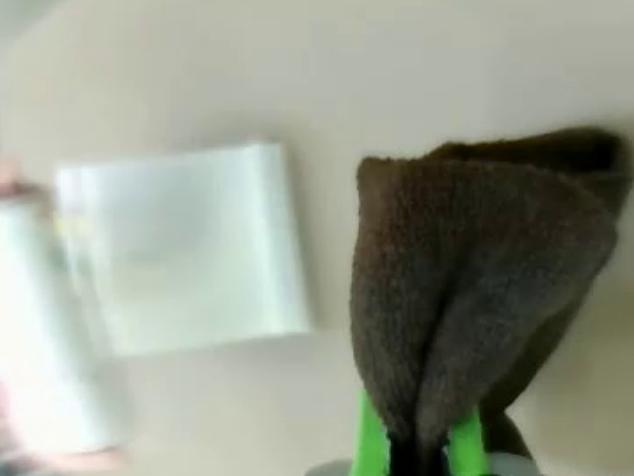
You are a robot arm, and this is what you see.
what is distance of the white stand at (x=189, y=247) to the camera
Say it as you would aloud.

Three hundred sixty-three millimetres

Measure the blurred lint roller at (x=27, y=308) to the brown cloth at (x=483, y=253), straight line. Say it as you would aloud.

One hundred ninety-nine millimetres

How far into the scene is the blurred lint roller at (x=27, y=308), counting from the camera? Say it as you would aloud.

Two hundred forty-eight millimetres

